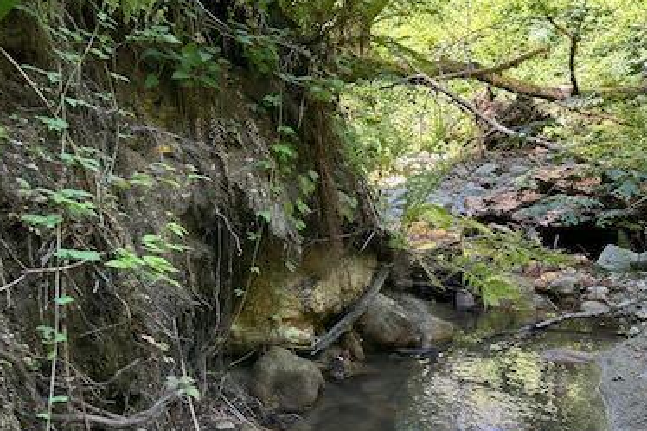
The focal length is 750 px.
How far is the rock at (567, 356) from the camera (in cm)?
568.0
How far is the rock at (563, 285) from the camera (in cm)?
698.4
